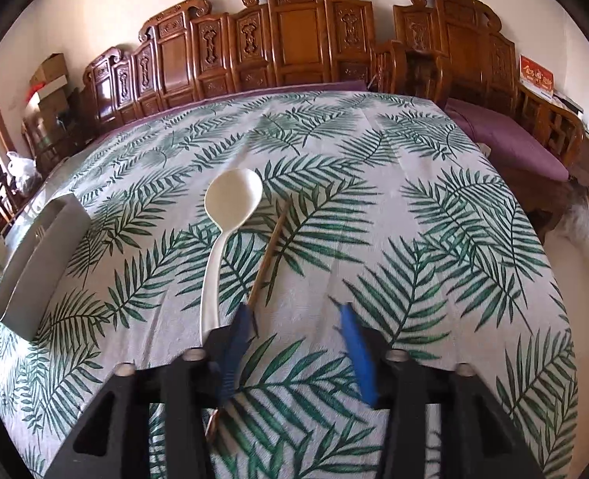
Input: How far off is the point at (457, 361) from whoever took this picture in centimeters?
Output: Around 11 cm
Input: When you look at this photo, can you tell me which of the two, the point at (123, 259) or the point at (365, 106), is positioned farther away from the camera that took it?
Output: The point at (365, 106)
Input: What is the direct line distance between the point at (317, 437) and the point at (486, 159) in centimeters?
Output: Around 37 cm
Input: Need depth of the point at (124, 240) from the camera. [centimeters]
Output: Around 21 cm
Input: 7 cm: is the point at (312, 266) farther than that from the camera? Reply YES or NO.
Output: YES
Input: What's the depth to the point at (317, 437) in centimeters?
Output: Around 9 cm
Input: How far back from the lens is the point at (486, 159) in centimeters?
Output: Around 25 cm
